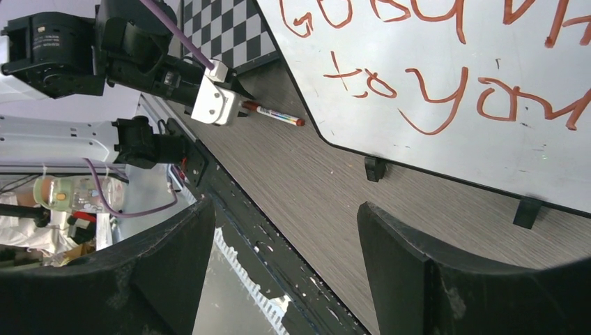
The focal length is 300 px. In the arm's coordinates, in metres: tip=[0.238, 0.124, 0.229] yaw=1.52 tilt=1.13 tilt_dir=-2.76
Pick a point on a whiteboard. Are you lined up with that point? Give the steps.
Whiteboard: at (477, 128)
Where the gripper would land if lowered vertically: (429, 201)
Gap right in the image ≈ 0.061 m
Gap up in the image ≈ 0.054 m
Image right, in the arm's axes = (cos(yaw), sin(yaw)) = (cos(1.52), sin(1.52)) = (0.051, 0.999)
Image up, in the arm's axes = (-sin(yaw), cos(yaw)) = (-0.999, 0.051)
Move = gap right × image right + gap up × image up = 0.061 × (0.051, 0.999) + 0.054 × (-0.999, 0.051) = (-0.051, 0.064) m
New position = tip + move = (0.238, 0.124) + (-0.051, 0.064) = (0.187, 0.188) m
Distance to move = √((-0.051)² + 0.064²) = 0.082 m
Lined up (within 0.02 m)? 0.082 ≥ 0.02, so no
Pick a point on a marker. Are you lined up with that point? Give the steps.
Marker: at (249, 105)
Where the gripper would land if lowered vertically: (429, 201)
Gap right in the image ≈ -0.277 m
Gap up in the image ≈ 0.158 m
Image right, in the arm's axes = (cos(yaw), sin(yaw)) = (cos(1.52), sin(1.52)) = (0.051, 0.999)
Image up, in the arm's axes = (-sin(yaw), cos(yaw)) = (-0.999, 0.051)
Move = gap right × image right + gap up × image up = -0.277 × (0.051, 0.999) + 0.158 × (-0.999, 0.051) = (-0.172, -0.269) m
New position = tip + move = (0.238, 0.124) + (-0.172, -0.269) = (0.066, -0.145) m
Distance to move = √((-0.172)² + (-0.269)²) = 0.319 m
Lined up (within 0.02 m)? 0.319 ≥ 0.02, so no
